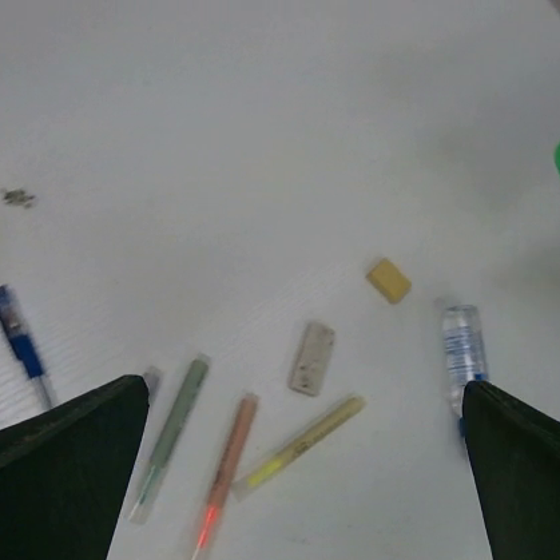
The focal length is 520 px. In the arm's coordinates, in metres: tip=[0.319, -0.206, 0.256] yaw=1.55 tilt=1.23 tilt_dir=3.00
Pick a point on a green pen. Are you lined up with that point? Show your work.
Green pen: pixel (161, 455)
Going straight down, the gripper lands at: (198, 455)
Gap right in the image ~ -0.025 m
Gap up in the image ~ -0.002 m
Image right, in the arm's axes = (cos(yaw), sin(yaw)) = (cos(1.55), sin(1.55)) = (0.021, 1.000)
Image up, in the arm's axes = (-sin(yaw), cos(yaw)) = (-1.000, 0.021)
Move = gap right * image right + gap up * image up = -0.025 * (0.021, 1.000) + (-0.002) * (-1.000, 0.021) = (0.001, -0.025) m
New position = tip + move = (0.319, -0.206) + (0.001, -0.025) = (0.320, -0.231) m
Distance to move = sqrt(0.001**2 + (-0.025)**2) = 0.025 m
Lined up (within 0.02 m)? 0.025 >= 0.02, so no
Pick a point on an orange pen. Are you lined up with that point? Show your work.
Orange pen: pixel (247, 408)
Going straight down, the gripper lands at: (198, 455)
Gap right in the image ~ 0.031 m
Gap up in the image ~ 0.034 m
Image right, in the arm's axes = (cos(yaw), sin(yaw)) = (cos(1.55), sin(1.55)) = (0.021, 1.000)
Image up, in the arm's axes = (-sin(yaw), cos(yaw)) = (-1.000, 0.021)
Move = gap right * image right + gap up * image up = 0.031 * (0.021, 1.000) + 0.034 * (-1.000, 0.021) = (-0.033, 0.032) m
New position = tip + move = (0.319, -0.206) + (-0.033, 0.032) = (0.286, -0.174) m
Distance to move = sqrt((-0.033)**2 + 0.032**2) = 0.046 m
Lined up (within 0.02 m)? 0.046 >= 0.02, so no
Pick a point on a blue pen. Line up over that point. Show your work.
Blue pen: pixel (3, 300)
Going straight down, the gripper lands at: (198, 455)
Gap right in the image ~ -0.136 m
Gap up in the image ~ 0.094 m
Image right, in the arm's axes = (cos(yaw), sin(yaw)) = (cos(1.55), sin(1.55)) = (0.021, 1.000)
Image up, in the arm's axes = (-sin(yaw), cos(yaw)) = (-1.000, 0.021)
Move = gap right * image right + gap up * image up = -0.136 * (0.021, 1.000) + 0.094 * (-1.000, 0.021) = (-0.097, -0.134) m
New position = tip + move = (0.319, -0.206) + (-0.097, -0.134) = (0.222, -0.340) m
Distance to move = sqrt((-0.097)**2 + (-0.134)**2) = 0.165 m
Lined up before moving (within 0.02 m)? 0.165 >= 0.02, so no
